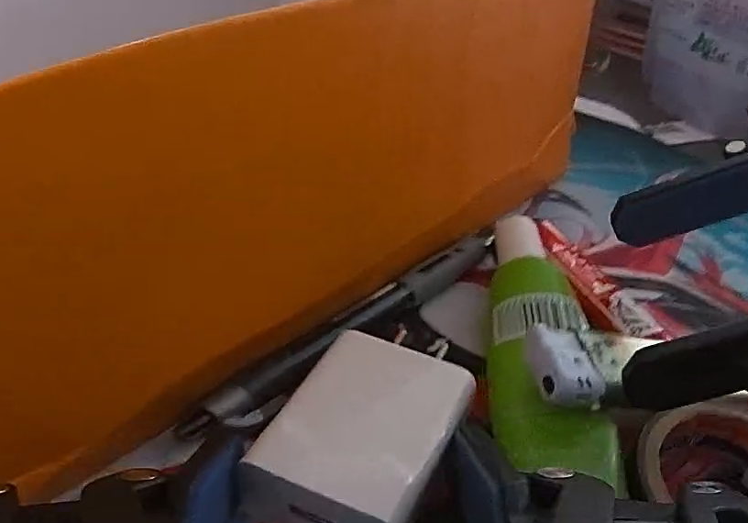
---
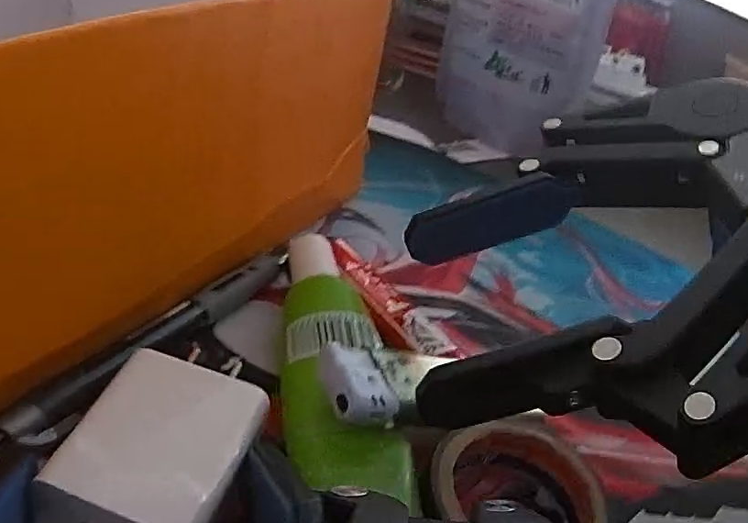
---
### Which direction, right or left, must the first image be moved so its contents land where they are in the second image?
left

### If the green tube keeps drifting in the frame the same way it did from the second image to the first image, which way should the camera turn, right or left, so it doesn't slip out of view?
right

